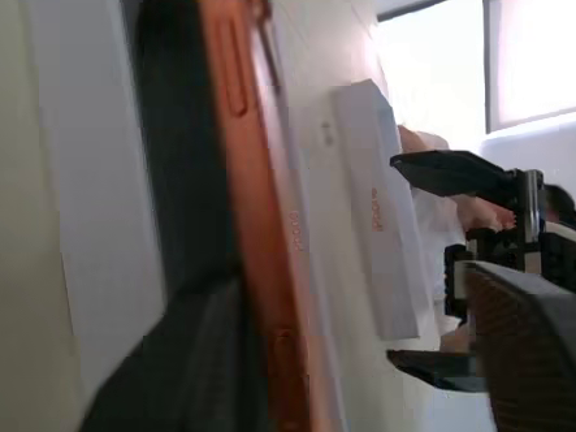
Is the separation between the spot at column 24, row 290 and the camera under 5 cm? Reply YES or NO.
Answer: NO
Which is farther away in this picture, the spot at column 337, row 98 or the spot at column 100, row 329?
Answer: spot at column 337, row 98
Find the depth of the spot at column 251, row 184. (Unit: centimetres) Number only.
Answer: 9.1
